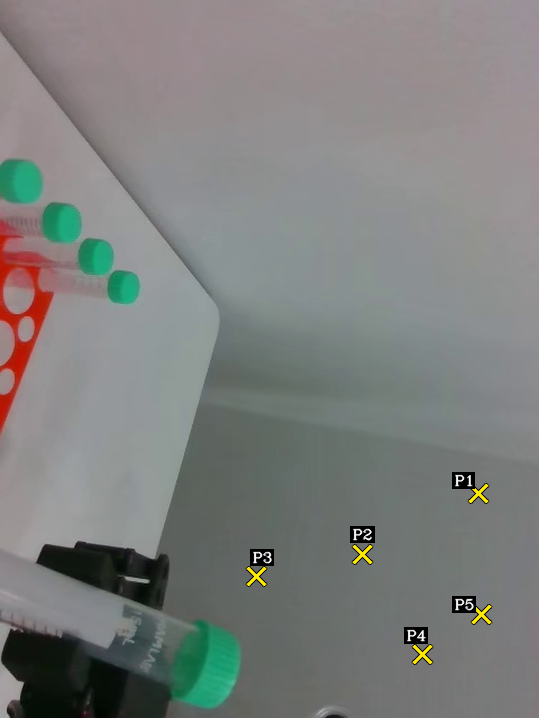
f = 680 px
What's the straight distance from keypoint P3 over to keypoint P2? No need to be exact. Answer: 18 cm
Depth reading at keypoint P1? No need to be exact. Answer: 110 cm
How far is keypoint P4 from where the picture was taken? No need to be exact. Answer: 104 cm
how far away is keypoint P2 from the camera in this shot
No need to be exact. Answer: 111 cm
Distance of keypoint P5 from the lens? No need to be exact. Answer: 103 cm
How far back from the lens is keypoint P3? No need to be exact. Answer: 115 cm
